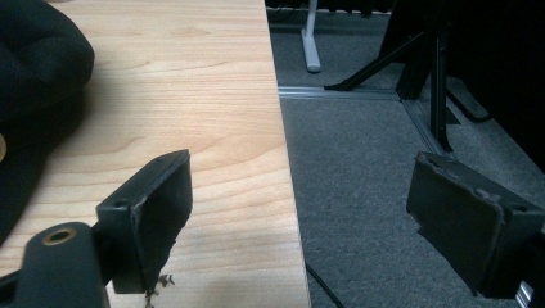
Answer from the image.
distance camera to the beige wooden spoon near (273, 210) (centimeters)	beige wooden spoon not found
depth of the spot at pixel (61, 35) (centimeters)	17.3
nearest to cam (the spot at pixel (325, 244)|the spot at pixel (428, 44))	spot at pixel (325, 244)
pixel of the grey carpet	(359, 167)
